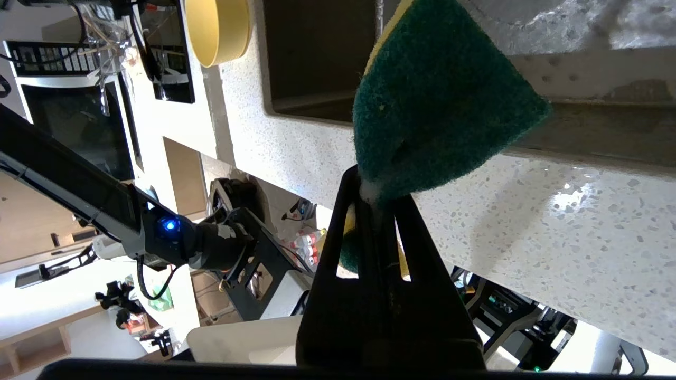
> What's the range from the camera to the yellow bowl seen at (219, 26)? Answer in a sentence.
It's roughly 412 mm from the lens.
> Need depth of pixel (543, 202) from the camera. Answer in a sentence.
Its depth is about 212 mm.
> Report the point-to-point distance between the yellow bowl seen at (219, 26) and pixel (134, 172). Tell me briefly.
approx 1128 mm
